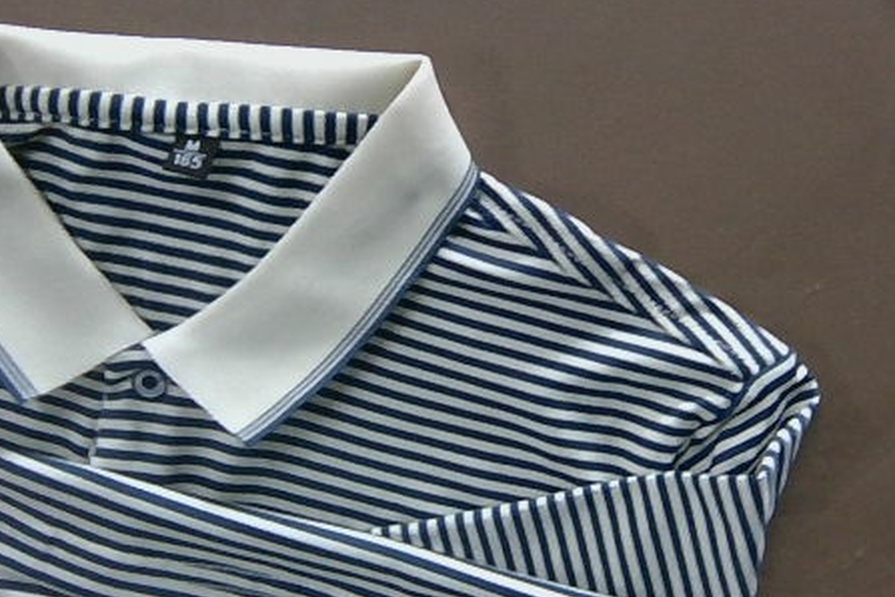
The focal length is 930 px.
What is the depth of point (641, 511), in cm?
29.1
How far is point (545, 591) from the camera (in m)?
0.281
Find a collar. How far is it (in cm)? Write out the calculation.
Pixel: (45, 315)
Endpoints: (160, 362), (183, 39)
Size in pixels = √((183 - 160)² + (362 - 39)²) = 324 px
Real size ≈ 10.1 cm
Depth = focal length · real size / size in pixels = 930 · 10.1 / 324 = 29.0 cm
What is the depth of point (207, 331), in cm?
28.8
